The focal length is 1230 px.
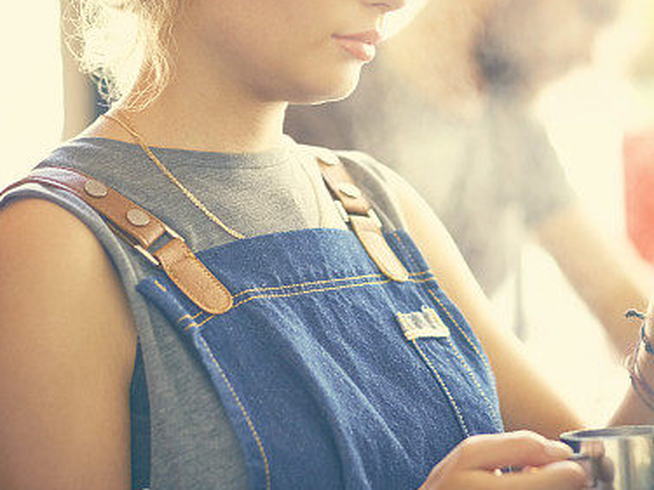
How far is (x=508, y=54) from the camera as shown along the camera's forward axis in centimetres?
195

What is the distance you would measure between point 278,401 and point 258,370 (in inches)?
1.0

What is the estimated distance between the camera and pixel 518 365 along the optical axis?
3.44 feet

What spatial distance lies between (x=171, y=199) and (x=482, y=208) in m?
1.09

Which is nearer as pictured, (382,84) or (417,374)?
(417,374)

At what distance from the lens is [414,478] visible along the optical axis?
87cm

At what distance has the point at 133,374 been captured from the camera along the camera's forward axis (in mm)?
811

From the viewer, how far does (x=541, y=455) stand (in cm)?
68

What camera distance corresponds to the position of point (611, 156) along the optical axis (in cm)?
282

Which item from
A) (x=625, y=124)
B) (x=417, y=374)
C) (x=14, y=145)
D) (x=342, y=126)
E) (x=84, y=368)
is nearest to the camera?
(x=84, y=368)

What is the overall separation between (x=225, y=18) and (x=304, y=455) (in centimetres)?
31

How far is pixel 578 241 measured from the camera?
1853 millimetres

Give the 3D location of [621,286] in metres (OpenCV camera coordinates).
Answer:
(0.44, 0.06, 1.82)

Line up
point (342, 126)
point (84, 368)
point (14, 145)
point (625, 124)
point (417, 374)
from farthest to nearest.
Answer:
point (625, 124) > point (14, 145) > point (342, 126) > point (417, 374) > point (84, 368)

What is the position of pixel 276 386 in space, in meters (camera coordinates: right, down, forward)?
(-0.03, 0.09, 0.83)

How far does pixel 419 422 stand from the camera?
0.89m

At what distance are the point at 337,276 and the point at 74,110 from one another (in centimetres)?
158

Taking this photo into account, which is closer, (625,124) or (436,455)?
(436,455)

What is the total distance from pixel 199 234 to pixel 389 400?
7.0 inches

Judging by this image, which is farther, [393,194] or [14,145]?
[14,145]

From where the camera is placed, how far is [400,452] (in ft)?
2.83

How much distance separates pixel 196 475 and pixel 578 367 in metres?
1.61

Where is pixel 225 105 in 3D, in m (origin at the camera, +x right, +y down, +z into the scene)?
(-0.07, -0.10, 0.92)
